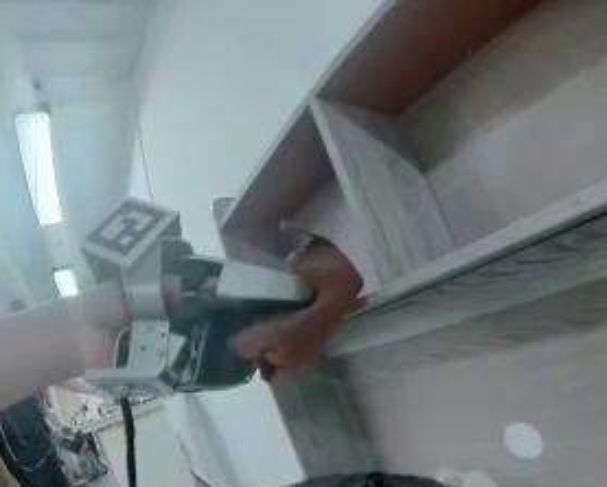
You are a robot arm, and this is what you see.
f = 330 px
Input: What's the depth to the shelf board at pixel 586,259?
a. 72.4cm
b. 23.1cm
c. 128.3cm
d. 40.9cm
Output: b
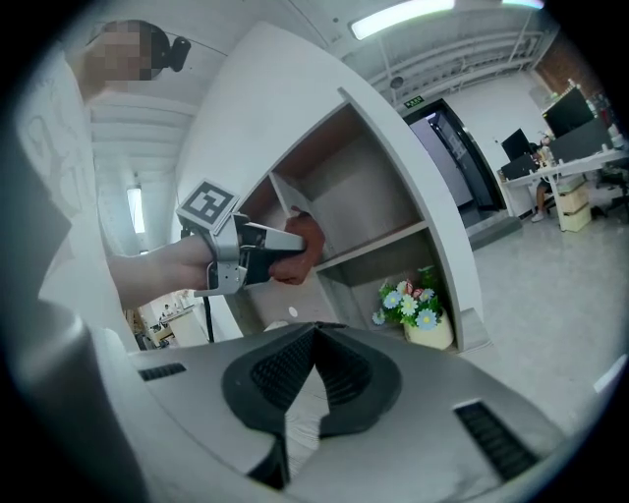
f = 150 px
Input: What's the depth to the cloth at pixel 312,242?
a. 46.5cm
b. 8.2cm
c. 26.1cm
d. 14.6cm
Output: c
